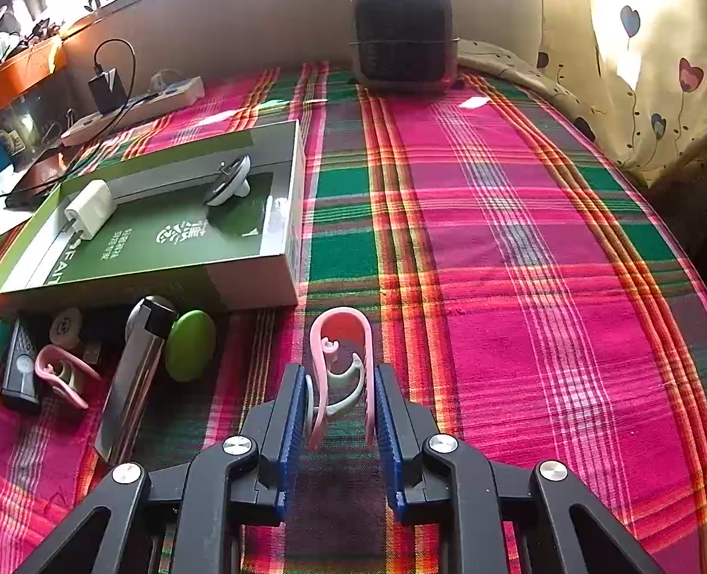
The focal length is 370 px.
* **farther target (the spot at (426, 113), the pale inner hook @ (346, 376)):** spot at (426, 113)
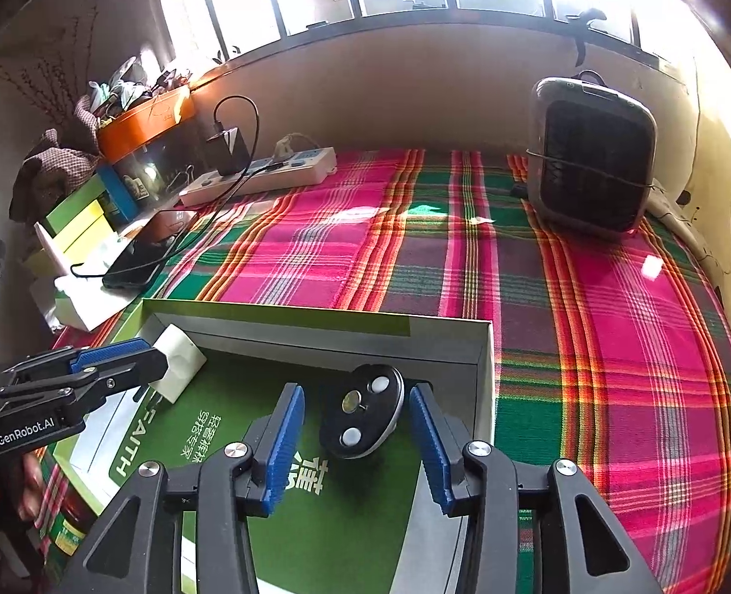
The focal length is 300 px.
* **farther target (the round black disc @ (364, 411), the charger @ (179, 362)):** charger
